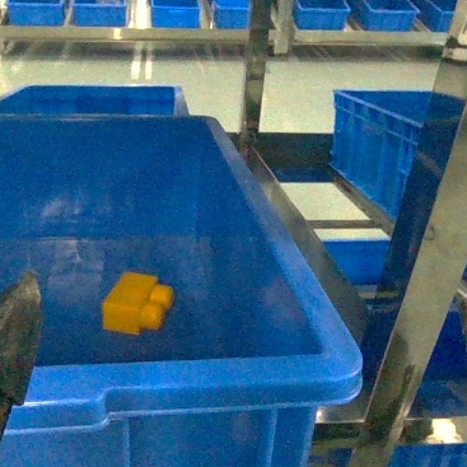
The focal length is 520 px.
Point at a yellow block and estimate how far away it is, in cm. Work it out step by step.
Position in the image: (138, 302)
Edges: (105, 298), (169, 309)
Apparent size = √((169 - 105)² + (309 - 298)²) = 65 px
Actual size ≈ 6.6 cm
Depth = focal length · actual size / apparent size = 520 · 6.6 / 65 = 52.8 cm
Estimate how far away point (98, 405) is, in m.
0.204
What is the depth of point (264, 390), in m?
0.218
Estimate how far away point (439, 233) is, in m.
0.332
